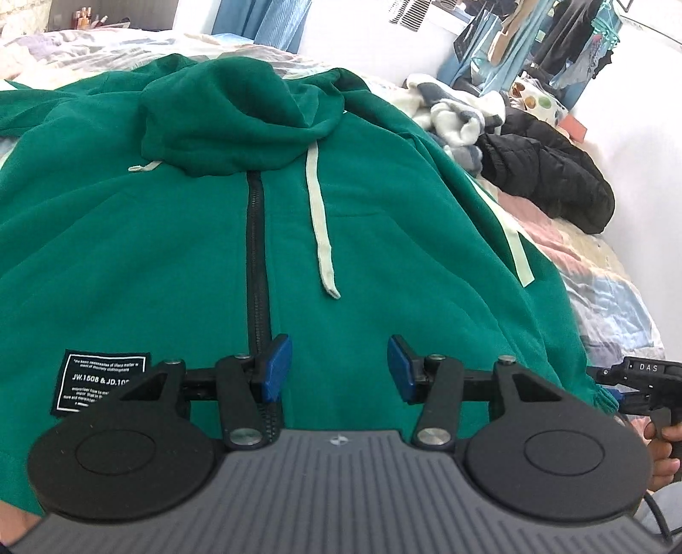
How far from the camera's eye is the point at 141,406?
0.062m

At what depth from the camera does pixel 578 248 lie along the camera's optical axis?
21.76 inches

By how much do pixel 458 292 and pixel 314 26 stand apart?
2202 mm

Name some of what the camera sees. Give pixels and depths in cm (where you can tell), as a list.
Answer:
- rack [567, 38]
- black jacket [550, 170]: 57.8 cm
- large green zip hoodie [170, 238]: 20.8 cm

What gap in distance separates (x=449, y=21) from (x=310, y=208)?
2.326 m

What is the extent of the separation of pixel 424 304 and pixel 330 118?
287 millimetres

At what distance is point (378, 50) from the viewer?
1.890m

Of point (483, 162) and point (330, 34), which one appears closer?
point (483, 162)

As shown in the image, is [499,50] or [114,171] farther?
[499,50]

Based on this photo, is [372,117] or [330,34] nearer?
[372,117]

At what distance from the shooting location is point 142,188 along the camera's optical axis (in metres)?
0.231

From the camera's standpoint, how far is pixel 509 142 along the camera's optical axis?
0.569 m

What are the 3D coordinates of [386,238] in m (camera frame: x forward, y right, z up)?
(0.281, 0.040, 0.027)

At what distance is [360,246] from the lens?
0.268 metres

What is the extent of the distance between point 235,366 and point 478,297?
0.220 metres

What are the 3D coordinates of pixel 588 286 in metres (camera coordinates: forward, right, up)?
(0.454, 0.450, -0.034)

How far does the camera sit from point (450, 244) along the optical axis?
0.930ft

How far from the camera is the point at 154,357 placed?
0.488 ft
